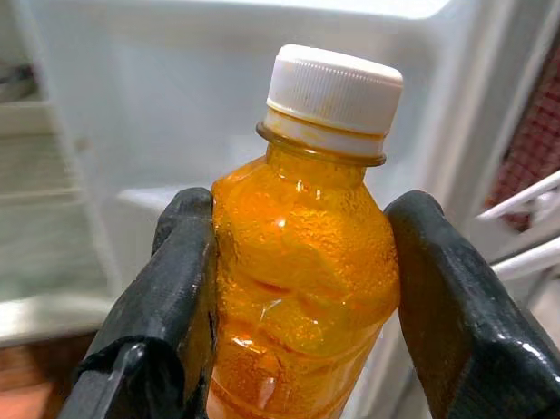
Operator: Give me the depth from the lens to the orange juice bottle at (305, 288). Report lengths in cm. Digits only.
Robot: 7.6
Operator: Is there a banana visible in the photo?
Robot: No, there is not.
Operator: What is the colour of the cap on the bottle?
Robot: The cap on the bottle is white.
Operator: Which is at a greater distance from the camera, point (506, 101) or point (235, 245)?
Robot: point (506, 101)
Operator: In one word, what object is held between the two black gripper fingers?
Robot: Bottle
